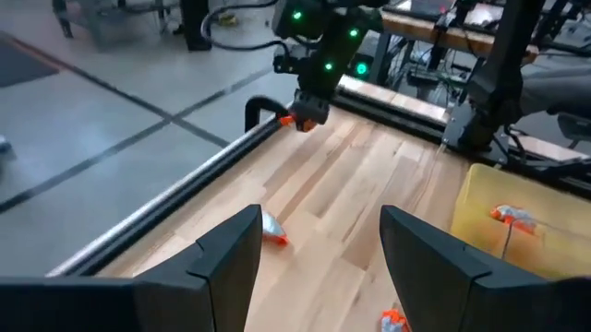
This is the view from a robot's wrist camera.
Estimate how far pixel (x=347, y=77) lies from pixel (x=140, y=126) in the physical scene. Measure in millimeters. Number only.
1758

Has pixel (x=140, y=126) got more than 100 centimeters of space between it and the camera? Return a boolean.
true

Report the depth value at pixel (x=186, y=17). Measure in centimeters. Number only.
307.7

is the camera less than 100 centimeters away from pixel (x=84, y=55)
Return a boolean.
false

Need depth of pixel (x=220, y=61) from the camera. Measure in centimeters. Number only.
309.2

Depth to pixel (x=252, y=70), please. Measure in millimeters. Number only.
2986

